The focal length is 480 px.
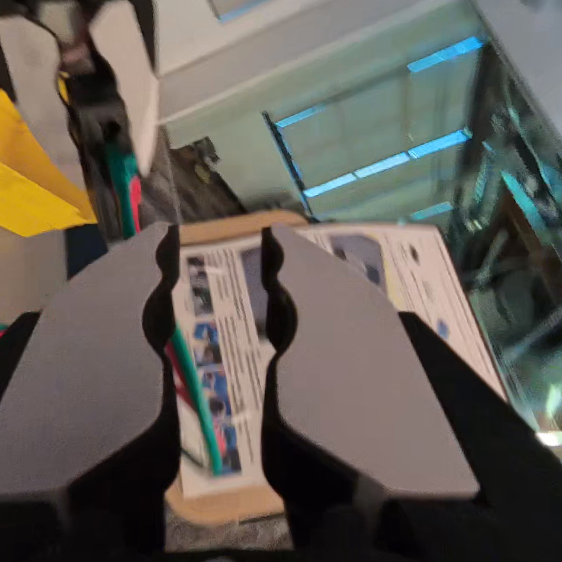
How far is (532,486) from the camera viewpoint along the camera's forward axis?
70 mm

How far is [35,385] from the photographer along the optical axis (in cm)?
7.6

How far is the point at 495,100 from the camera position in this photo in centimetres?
490.0

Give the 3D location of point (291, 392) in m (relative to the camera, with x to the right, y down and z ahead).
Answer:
(0.001, 0.018, 0.080)

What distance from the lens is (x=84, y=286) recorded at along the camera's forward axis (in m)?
0.098

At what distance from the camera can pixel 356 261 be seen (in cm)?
63.3

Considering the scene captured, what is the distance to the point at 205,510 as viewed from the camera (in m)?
0.495

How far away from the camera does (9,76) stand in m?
0.223

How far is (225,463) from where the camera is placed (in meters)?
0.513

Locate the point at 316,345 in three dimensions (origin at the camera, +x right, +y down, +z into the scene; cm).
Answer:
(0.6, 1.2, 8.9)

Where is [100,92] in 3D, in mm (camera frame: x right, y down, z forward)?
(-95, -98, 233)

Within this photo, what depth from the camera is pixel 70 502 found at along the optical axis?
0.203ft
